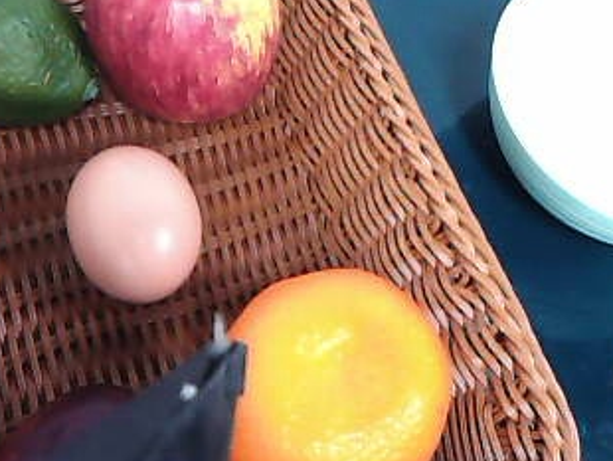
If this image were projected onto a see-through screen, is the red-yellow apple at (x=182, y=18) on the left or right for viewers behind the screen?
A) left B) right
B

If you faced the camera, which of your ears, right or left, would be farther from the red-yellow apple?
A) left B) right
A

